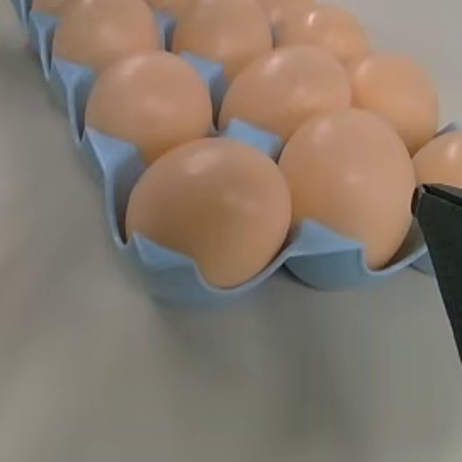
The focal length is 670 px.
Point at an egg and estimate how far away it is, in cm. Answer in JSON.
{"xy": [209, 202], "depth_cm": 16.1}
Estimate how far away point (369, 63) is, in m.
0.238
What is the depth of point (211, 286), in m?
0.164
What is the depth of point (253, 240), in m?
0.161
